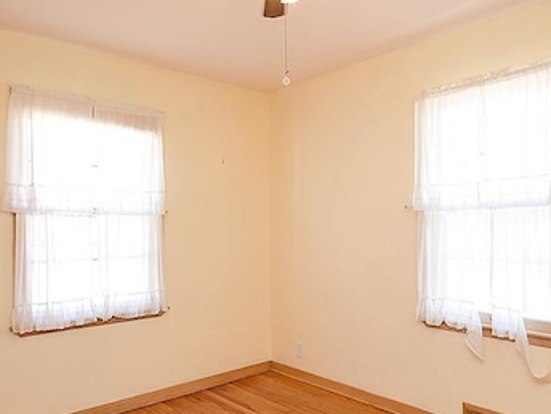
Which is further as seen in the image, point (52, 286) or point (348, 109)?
point (348, 109)

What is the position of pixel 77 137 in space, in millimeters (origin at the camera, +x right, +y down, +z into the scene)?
(-1452, -496, 3415)

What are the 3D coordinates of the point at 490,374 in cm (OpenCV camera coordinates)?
(143, 111, 272)

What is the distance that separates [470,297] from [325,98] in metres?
2.13

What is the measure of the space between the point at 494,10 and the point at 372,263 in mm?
1945

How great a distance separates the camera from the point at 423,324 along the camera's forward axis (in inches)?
123

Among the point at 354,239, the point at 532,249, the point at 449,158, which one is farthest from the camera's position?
the point at 354,239

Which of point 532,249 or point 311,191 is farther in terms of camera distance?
point 311,191

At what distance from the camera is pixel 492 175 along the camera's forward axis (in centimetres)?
276

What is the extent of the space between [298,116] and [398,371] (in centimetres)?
247

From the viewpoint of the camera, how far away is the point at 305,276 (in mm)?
4124

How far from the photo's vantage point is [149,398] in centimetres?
361

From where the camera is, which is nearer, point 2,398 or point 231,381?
point 2,398

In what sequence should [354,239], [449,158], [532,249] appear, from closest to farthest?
1. [532,249]
2. [449,158]
3. [354,239]

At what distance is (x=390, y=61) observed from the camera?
11.5 feet

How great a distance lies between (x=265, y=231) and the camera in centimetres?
455

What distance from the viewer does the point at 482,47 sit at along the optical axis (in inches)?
116

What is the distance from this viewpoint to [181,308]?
3885 millimetres

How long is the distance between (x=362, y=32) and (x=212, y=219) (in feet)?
6.73

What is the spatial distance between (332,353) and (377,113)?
210 cm

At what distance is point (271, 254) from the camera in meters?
4.53

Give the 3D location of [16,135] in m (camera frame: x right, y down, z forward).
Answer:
(-1.74, -0.46, 3.16)

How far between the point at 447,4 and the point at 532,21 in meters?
0.54
